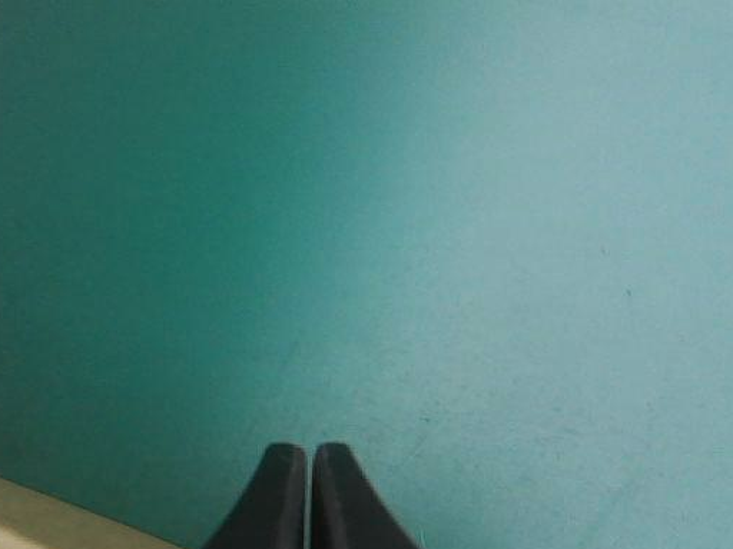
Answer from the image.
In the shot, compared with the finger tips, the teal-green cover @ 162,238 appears higher.
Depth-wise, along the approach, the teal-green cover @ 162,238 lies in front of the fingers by 30.4 centimeters.
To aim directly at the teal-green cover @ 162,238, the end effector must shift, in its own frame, down.
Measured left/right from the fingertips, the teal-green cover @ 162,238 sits 8.3 centimeters to the left.
